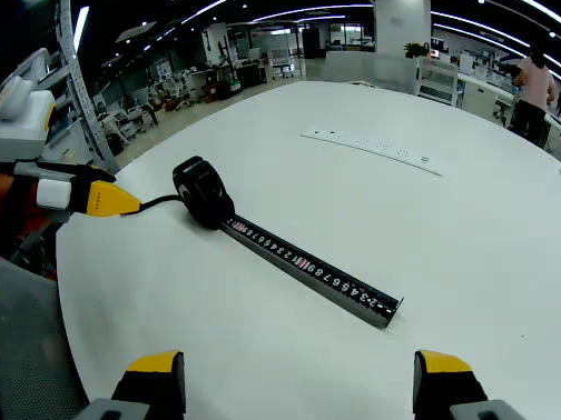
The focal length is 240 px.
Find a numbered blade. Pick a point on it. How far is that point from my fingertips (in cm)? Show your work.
Where the fingertips would meet: pixel (308, 351), depth ≈ 12.5 cm
Numbered blade: pixel (350, 292), depth ≈ 20.7 cm
Ahead = object depth − fingertip depth = 20.7 − 12.5 = 8.2 cm
Right of the fingertips ≈ 4.0 cm
Down from the fingertips ≈ -1.8 cm
Total distance = √(ahead² + right² + down²) = √(8.2² + 4.0² + (-1.8)²) = 9.3 cm
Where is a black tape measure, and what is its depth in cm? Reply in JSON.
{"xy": [197, 180], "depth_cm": 25.6}
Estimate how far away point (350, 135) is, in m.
0.455
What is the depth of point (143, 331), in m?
0.205
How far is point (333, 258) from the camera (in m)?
0.251
